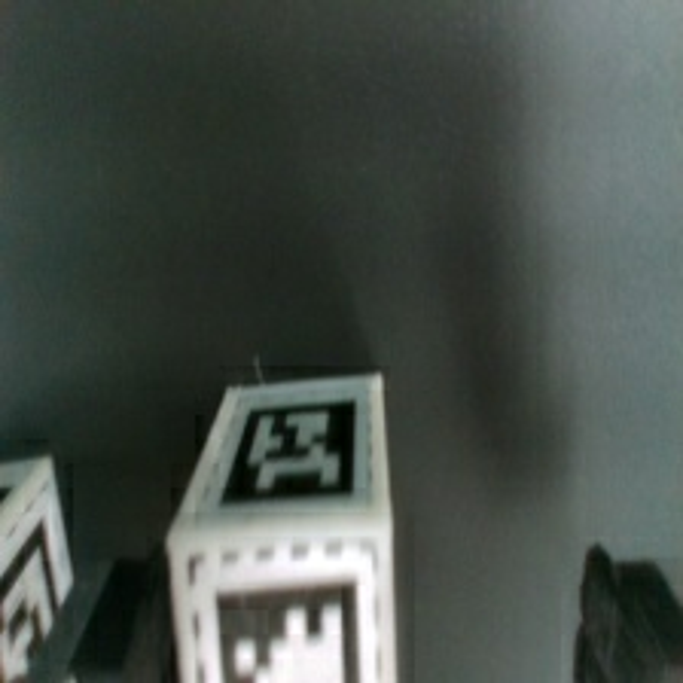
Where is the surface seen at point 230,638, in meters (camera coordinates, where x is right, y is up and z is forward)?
(-0.017, -0.025, 0.070)

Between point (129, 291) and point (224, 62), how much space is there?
31 mm

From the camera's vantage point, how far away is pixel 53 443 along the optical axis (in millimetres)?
99

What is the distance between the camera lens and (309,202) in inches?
3.54

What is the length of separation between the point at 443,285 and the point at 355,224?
1.8 centimetres

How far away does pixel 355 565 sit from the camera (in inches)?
2.66

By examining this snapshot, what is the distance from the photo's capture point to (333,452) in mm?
79

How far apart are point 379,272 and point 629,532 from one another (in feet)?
0.199

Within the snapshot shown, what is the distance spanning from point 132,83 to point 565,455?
92 millimetres

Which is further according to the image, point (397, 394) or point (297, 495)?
point (397, 394)

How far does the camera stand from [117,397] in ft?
0.318

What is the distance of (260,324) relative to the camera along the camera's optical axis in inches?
3.70

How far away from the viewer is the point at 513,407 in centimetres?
9.6

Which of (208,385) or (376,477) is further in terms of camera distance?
(208,385)

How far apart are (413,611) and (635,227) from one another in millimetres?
61

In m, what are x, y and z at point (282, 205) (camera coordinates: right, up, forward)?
(-0.012, 0.014, 0.090)

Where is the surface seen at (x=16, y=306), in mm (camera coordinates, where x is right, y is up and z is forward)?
(-64, 3, 94)

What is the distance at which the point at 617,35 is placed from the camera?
0.276 feet

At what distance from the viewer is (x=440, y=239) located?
91mm

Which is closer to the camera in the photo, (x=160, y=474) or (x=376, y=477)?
(x=376, y=477)

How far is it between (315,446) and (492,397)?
0.038 m
